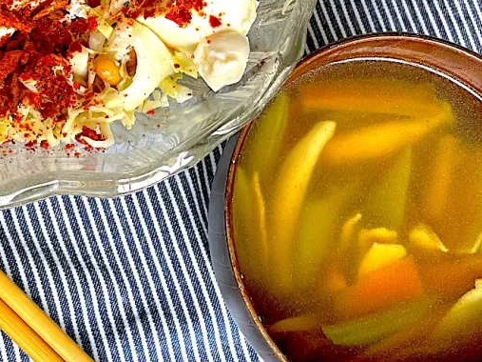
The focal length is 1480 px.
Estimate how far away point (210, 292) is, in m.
0.53
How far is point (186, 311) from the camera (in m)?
0.53
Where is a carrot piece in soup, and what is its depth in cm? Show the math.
Position in the image: (379, 290)
Edge pixels: (334, 311), (417, 272)
Apparent size = sqrt((417 - 334)^2 + (311 - 272)^2) = 92 px
Actual size ≈ 3.2 cm
Distance = focal length * actual size / apparent size = 1480 * 3.2 / 92 = 51.5 cm
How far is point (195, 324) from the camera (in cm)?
52.5
